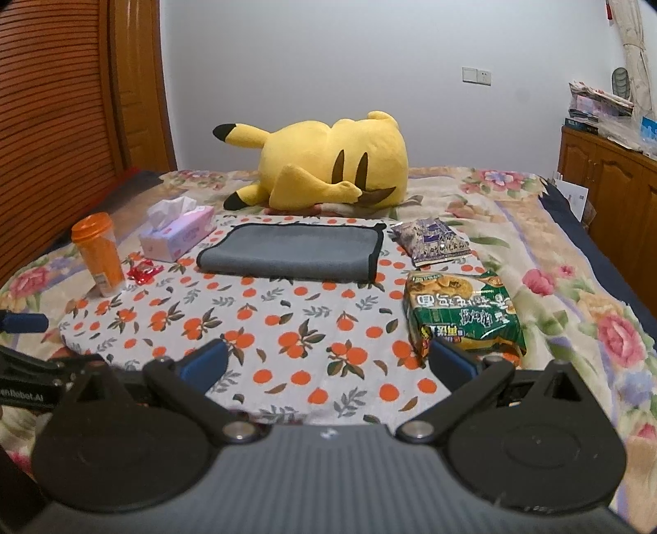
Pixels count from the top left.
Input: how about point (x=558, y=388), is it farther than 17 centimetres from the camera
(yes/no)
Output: No
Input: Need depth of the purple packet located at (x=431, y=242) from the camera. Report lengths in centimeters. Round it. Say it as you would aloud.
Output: Fifty centimetres
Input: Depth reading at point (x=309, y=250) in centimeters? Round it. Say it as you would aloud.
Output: Fifty-one centimetres
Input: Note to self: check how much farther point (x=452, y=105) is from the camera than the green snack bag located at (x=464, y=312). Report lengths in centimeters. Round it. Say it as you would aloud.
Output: One hundred eleven centimetres
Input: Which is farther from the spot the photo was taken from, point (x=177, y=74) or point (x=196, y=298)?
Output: Point (x=177, y=74)
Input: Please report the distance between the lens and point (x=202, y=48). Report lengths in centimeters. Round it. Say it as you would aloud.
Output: One hundred forty-five centimetres
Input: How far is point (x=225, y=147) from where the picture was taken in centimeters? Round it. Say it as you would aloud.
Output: One hundred eighty-one centimetres
